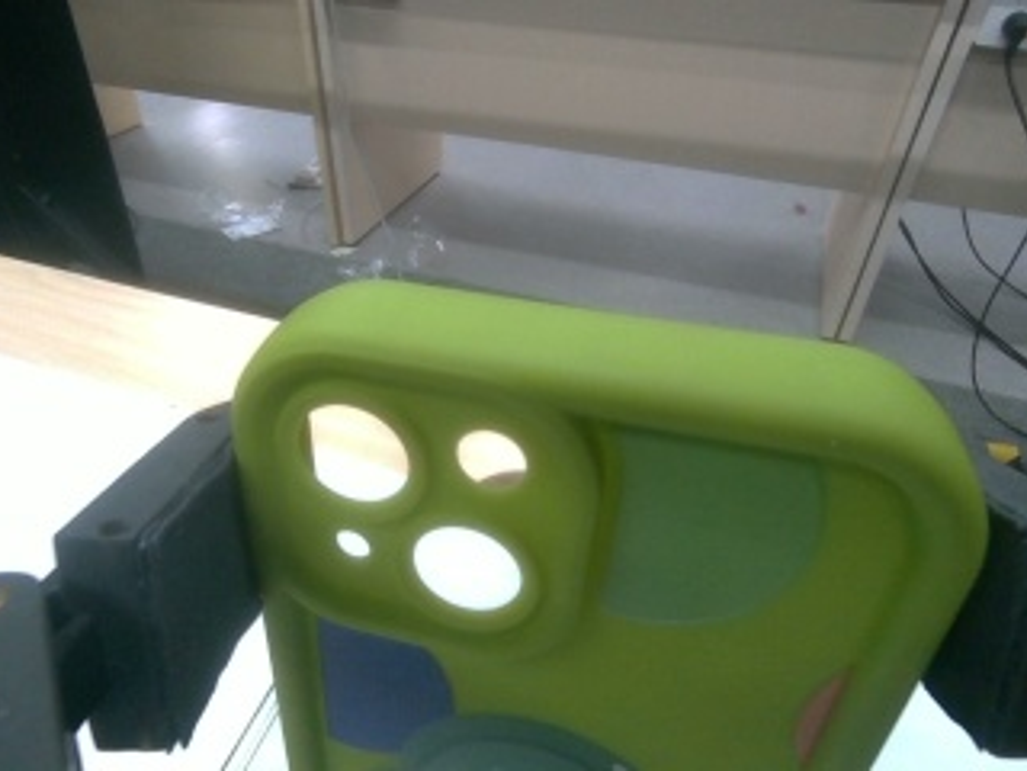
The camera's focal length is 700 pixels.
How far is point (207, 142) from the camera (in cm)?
234.4
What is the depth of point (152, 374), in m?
0.348
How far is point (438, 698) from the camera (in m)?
0.090
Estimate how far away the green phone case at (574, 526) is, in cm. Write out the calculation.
True span ≈ 7.7 cm
Endpoints: (251, 526), (983, 526)
Span in the image = 983 − 251 = 732 px
Distance from the camera = focal length × true span ÷ span in the image = 700 × 7.7 ÷ 732 = 7.4 cm
